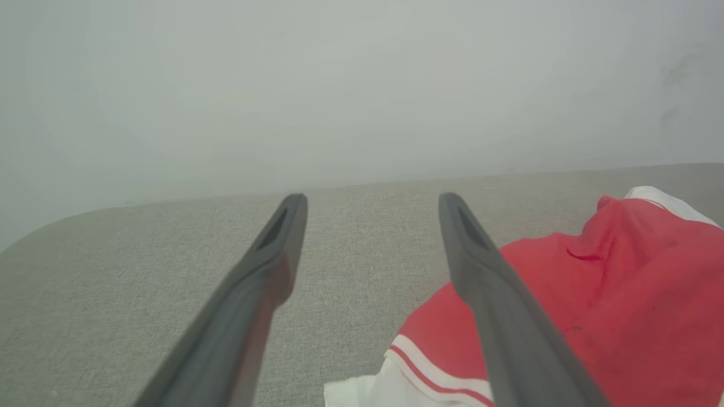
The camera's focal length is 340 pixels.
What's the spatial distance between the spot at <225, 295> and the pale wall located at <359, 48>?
It comes to 20.9 inches.

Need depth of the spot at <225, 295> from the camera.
Close to 2.9 inches.

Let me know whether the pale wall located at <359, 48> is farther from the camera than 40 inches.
No

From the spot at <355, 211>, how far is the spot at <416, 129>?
Roughly 11.4 inches.

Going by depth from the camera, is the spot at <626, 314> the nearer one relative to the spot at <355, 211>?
Yes

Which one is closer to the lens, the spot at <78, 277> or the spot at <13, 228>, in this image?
Should be the spot at <78, 277>.

